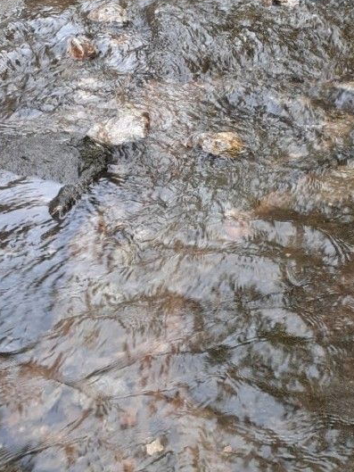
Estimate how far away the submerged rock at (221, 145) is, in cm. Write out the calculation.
Endpoints: (198, 143), (244, 144)
True size ≈ 28.3 cm
Apparent size = √((244 − 198)² + (144 − 143)²) = 46 px
Focal length ≈ 630 px
Distance from the camera = focal length × true size / apparent size = 630 × 28.3 / 46 = 387.6 cm
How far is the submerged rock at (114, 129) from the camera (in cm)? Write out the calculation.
Endpoints: (87, 137), (146, 112)
True size ≈ 40.3 cm
Apparent size = √((146 − 87)² + (137 − 112)²) = 64 px
Distance from the camera = focal length × true size / apparent size = 630 × 40.3 / 64 = 396.7 cm
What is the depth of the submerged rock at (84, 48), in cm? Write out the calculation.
Endpoints: (68, 49), (97, 49)
True size ≈ 22.5 cm
Apparent size = 97 − 68 = 29 px
Distance from the camera = focal length × true size / apparent size = 630 × 22.5 / 29 = 488.8 cm
